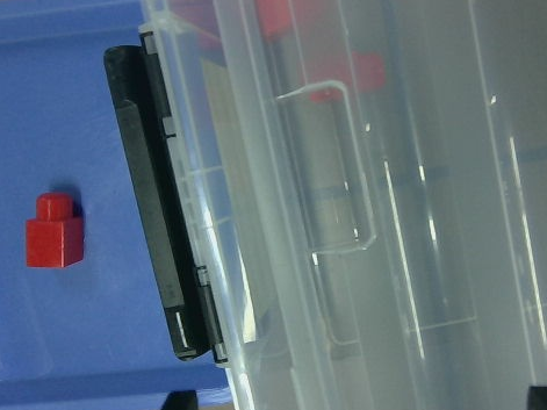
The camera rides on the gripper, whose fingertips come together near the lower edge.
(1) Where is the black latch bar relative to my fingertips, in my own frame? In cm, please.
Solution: left by 10 centimeters, then up by 3 centimeters, then forward by 14 centimeters
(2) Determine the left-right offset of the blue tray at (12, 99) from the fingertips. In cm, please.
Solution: left by 26 centimeters
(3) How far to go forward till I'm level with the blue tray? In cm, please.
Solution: 29 centimeters
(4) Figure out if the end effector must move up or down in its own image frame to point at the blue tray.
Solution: up
